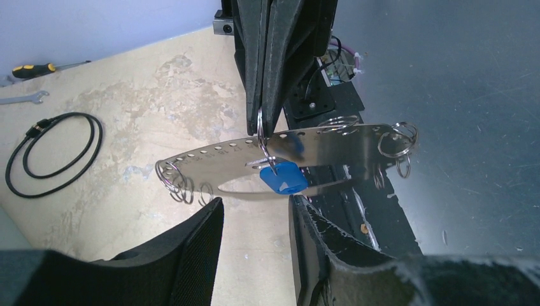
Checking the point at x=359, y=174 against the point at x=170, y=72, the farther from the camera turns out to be the point at x=170, y=72.
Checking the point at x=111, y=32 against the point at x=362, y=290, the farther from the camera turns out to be the point at x=111, y=32.
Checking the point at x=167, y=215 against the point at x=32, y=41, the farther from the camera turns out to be the point at x=32, y=41.
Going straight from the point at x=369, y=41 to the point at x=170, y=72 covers 405 millimeters.
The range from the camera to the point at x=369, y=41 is 507 millimeters.
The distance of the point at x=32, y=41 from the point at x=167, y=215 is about 593 millimeters.
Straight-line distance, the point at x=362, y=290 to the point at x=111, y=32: 795 millimeters.
